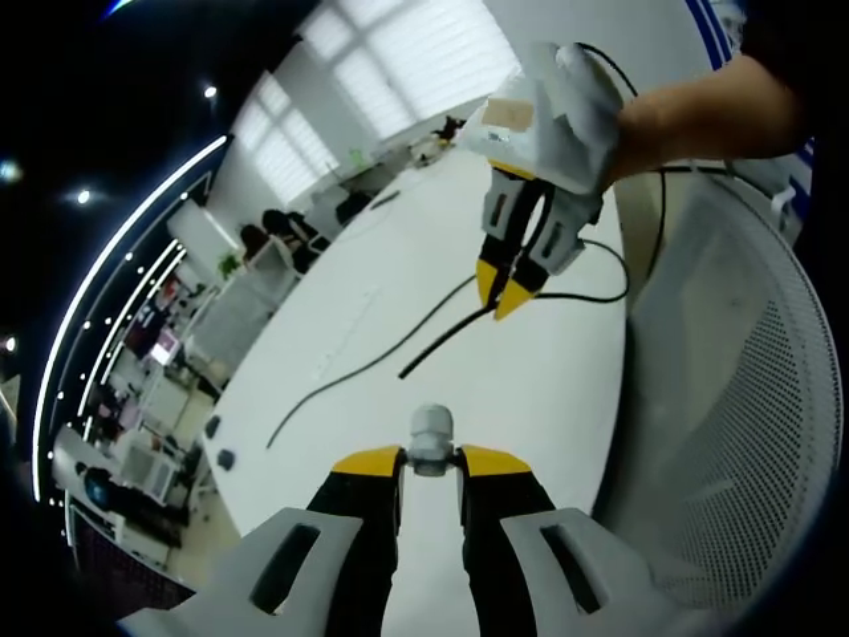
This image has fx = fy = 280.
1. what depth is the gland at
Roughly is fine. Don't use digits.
Eleven centimetres
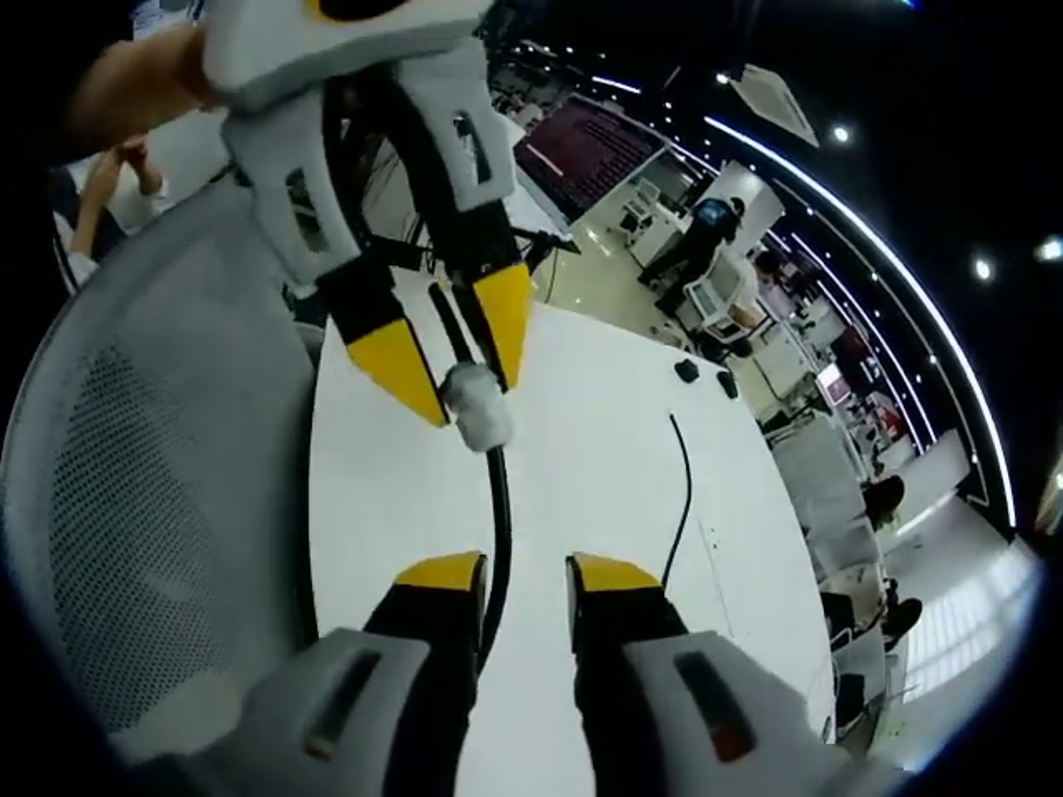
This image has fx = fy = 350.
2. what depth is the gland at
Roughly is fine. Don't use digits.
Eleven centimetres
